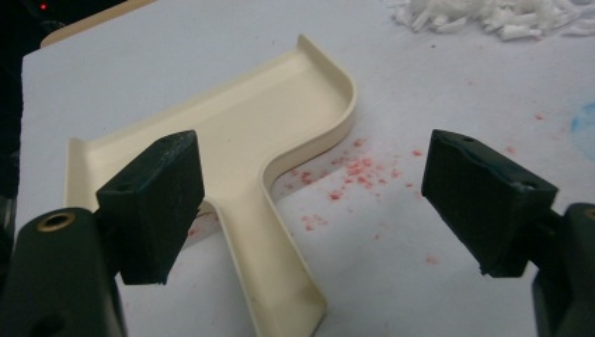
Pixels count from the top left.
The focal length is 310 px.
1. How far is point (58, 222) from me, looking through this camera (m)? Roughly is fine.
Somewhere near 0.06 metres.
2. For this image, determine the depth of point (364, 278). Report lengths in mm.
Roughly 131 millimetres from the viewpoint.
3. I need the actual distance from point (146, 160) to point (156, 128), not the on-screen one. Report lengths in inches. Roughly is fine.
It comes to 6 inches.
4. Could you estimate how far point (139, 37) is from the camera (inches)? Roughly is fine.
Maybe 12 inches.
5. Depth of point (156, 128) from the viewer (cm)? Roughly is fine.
That's 21 centimetres.
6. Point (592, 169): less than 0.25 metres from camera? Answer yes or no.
Yes.
